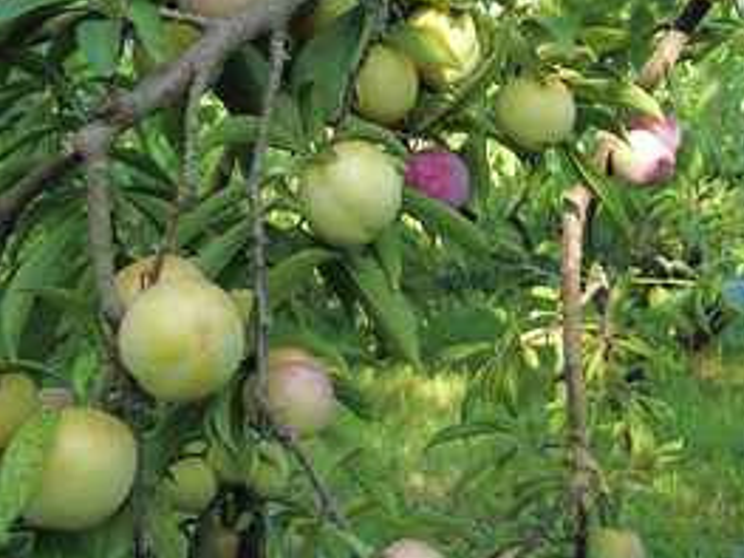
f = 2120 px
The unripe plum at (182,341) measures 44 mm across.
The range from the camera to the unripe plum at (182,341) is 734 mm.
